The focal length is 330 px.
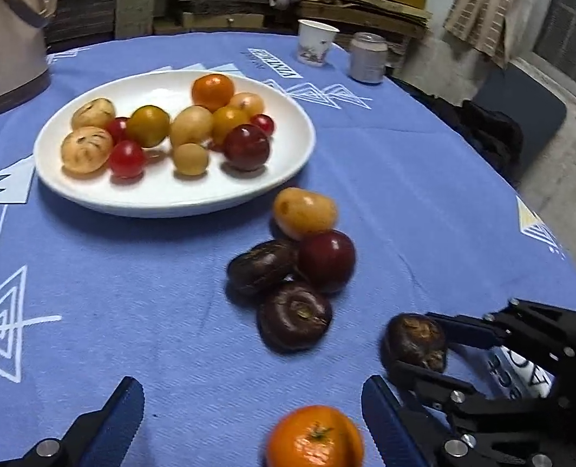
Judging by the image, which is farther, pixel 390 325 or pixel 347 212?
pixel 347 212

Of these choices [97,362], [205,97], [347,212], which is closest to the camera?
[97,362]

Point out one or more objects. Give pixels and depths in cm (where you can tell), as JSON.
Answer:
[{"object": "yellow fruit", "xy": [303, 212], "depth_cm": 22.3}, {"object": "orange", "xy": [314, 452], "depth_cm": 11.4}, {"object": "paper cup", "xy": [316, 42], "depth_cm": 54.5}, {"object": "small jar", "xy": [368, 57], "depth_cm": 52.6}, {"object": "red plum", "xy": [327, 261], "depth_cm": 20.1}, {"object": "white plate", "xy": [285, 162]}]

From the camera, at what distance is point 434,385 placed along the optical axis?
0.515 ft

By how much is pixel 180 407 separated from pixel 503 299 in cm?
28.0

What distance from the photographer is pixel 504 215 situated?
14.19 inches

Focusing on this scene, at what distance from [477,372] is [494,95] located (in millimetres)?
1471

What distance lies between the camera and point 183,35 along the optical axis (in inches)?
24.61

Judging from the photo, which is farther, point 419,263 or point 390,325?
point 419,263

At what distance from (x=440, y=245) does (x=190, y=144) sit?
234 millimetres

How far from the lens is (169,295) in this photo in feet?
0.636

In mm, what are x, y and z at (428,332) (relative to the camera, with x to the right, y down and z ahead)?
(88, 57, 187)

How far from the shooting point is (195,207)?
210 mm

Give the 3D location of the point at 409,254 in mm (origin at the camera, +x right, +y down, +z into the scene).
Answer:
(102, 15, 266)

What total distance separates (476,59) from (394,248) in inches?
64.34

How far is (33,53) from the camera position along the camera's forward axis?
341 mm

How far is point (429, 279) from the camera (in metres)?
0.251

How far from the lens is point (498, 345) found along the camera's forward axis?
0.573ft
